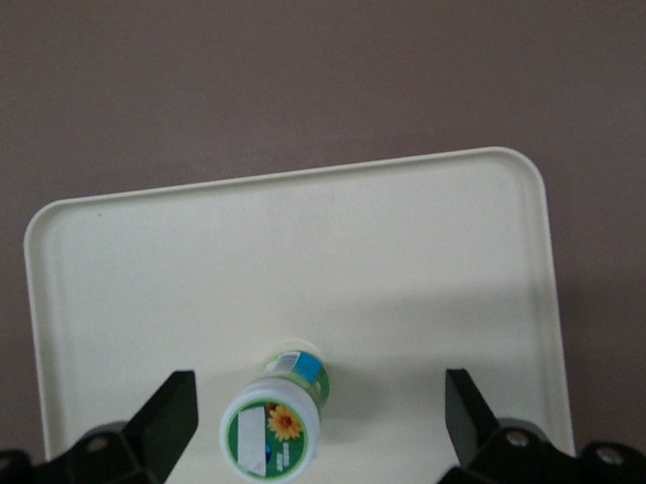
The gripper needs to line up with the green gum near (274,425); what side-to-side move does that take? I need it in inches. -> left by 1.3 inches
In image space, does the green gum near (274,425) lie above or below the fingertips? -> below
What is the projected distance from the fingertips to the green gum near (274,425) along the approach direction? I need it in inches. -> 2.7 inches
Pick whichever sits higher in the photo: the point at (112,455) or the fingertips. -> the fingertips
